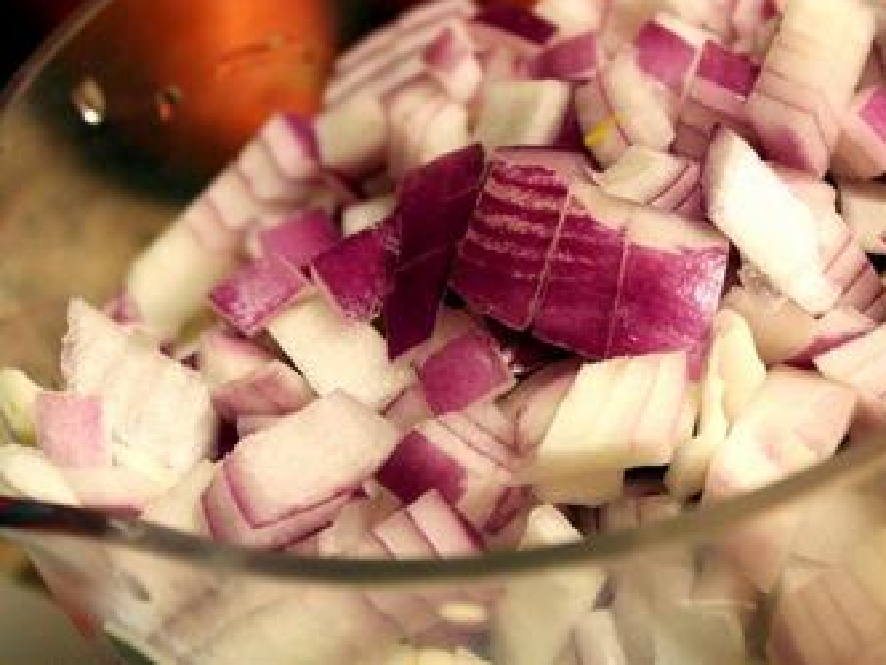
> Not the pixel distance, the real one: how far is the chopped red onion at pixel (429, 243) from the small onion cube at pixel (767, 230)?
3.2 cm or so.
> Work out how far the chopped red onion at pixel (429, 243) is from the camera's viewpoint.
Close to 24.0 cm.
> Please determine how far apart the spot at pixel (778, 520) and the spot at pixel (850, 155) are.
I'd say 5.9 cm.
> The spot at pixel (820, 230) and the spot at pixel (693, 376): distance?
It comes to 2.0 cm.
> Who's closer to the camera, the spot at pixel (778, 520) or the spot at pixel (693, 376)?
The nearer one is the spot at pixel (778, 520).
